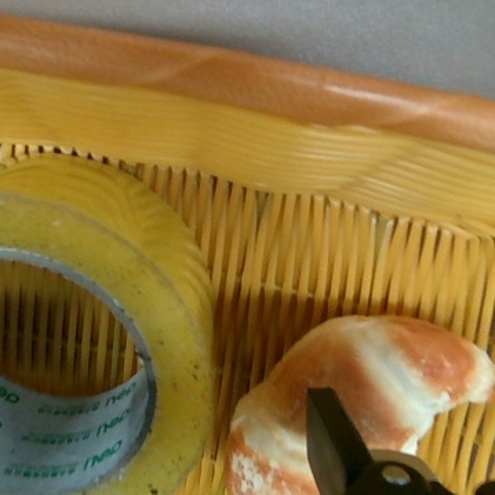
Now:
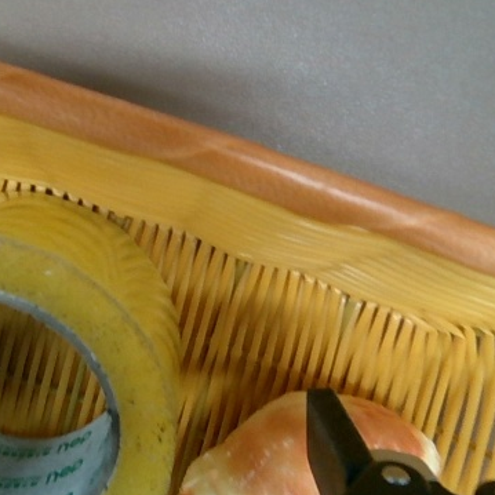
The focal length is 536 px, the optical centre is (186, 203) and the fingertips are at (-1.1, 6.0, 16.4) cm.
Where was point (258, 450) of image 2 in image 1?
[301, 379]
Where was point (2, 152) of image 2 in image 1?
out of view
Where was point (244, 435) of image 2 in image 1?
[286, 366]
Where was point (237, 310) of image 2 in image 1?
[265, 244]
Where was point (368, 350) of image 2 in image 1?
[407, 268]
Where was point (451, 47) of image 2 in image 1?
out of view
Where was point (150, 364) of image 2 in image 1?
[172, 302]
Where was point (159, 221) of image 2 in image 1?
[170, 163]
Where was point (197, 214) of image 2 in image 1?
[203, 146]
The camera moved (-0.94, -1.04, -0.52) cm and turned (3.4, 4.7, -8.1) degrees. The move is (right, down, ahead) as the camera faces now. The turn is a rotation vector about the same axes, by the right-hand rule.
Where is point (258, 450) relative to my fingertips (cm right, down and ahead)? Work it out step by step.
Match in image 1: (301, 379)
Lens distortion: small
Without the rotation = (301, 379) rotated by (-3.4, -4.7, 8.1) degrees = (230, 424)
Disparity in x = 230 - 258 = -28 px
Pixels from centre = 230 - 186 = 44 px
Depth = (focal length * move right - pixels from centre * move ahead) / disparity = (536 * (-0.94) - 44 * (-0.52)) / (-28) = (-503.84 - (-22.88)) / (-28) = -480.96 / (-28) = 17.2 cm
Right of the camera = (x - centre x) * depth / focal length = (258 - 186) * 17.2 / 536 = 2.3 cm
Down from the camera = (y - centre y) * depth / focal length = (450 - 203) * 17.2 / 536 = 7.9 cm
From the fingertips = (right, down, depth) - fingertips = (2.3, 7.9, 17.2) - (-1.1, 6.0, 16.4) = (3.4, 1.9, 0.8) cm
Between the fingers? no
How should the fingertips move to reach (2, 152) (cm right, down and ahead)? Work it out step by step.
Match in image 1: out of view, so can't triangulate
Estimated depth: about 14.9 cm
Right of the camera = (x - centre x) * depth / focal length = (2 - 186) * 14.9 / 536 = -5.1 cm
Down from the camera = (y - centre y) * depth / focal length = (152 - 203) * 14.9 / 536 = -1.4 cm
From the fingertips = (right, down, depth) - fingertips = (-5.1, -1.4, 14.9) - (-1.1, 6.0, 16.4) = (-4.0, -7.4, -1.5) cm
Between the fingers? no
